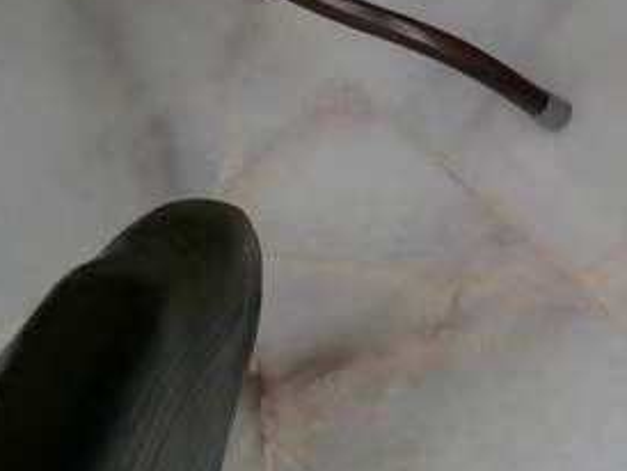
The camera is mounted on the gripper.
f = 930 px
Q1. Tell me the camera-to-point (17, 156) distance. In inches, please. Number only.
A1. 31.6

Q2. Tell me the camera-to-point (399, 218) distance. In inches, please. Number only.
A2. 28.0

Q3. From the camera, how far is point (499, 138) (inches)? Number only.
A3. 27.9

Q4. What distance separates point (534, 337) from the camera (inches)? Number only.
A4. 26.3

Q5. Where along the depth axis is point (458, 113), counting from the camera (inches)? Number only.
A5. 28.4

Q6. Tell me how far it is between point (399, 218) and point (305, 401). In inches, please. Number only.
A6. 6.0

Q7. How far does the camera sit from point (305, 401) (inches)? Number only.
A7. 27.2

